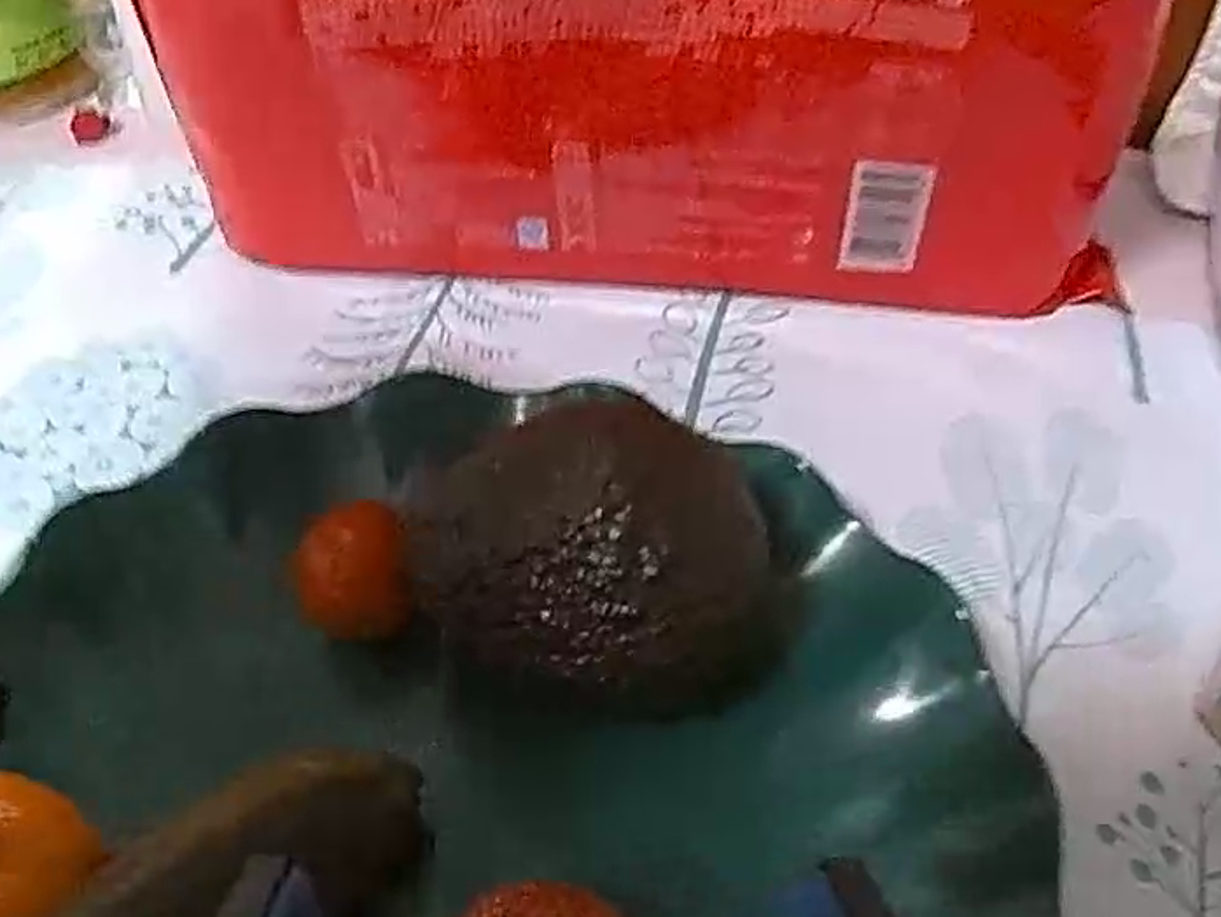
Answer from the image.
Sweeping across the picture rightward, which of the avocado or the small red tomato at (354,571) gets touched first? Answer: the small red tomato
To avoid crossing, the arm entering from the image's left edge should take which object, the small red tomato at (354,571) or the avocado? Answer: the small red tomato
